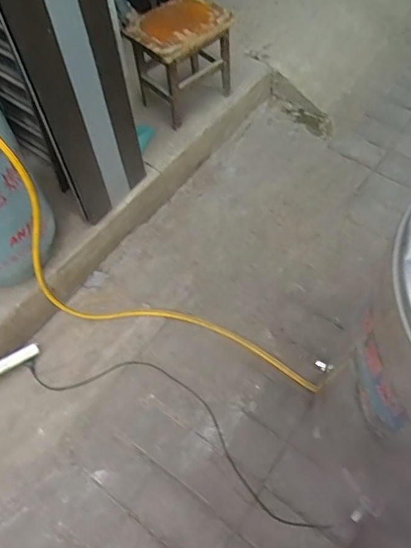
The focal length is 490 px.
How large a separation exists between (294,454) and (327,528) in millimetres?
188

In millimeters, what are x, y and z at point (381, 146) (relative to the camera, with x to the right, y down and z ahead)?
(696, -506, 1927)

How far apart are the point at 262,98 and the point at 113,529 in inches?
60.82

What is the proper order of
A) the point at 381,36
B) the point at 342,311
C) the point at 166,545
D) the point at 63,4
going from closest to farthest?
the point at 63,4 < the point at 166,545 < the point at 342,311 < the point at 381,36

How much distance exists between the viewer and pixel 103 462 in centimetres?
129.0

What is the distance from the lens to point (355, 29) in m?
2.021

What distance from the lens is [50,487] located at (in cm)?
125.8

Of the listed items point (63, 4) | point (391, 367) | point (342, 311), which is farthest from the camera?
point (342, 311)

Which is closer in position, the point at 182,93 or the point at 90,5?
the point at 90,5

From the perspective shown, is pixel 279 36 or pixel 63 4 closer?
pixel 63 4

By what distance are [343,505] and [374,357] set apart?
2.249 ft

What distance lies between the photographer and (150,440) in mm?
1330

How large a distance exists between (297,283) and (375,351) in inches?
34.17

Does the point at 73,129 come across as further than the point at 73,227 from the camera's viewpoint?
No

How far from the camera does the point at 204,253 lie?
1603 mm

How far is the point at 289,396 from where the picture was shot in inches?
54.49

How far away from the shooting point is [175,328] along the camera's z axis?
148.2cm

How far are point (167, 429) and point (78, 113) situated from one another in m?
0.872

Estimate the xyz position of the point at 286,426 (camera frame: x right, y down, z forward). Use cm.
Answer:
(22.3, 42.1, 134.4)

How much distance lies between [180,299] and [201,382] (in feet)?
0.874

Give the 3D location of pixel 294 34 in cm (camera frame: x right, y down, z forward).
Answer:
(34.9, -94.1, 191.0)

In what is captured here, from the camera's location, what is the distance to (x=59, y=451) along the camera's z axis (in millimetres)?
1299

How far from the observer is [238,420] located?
135.9cm
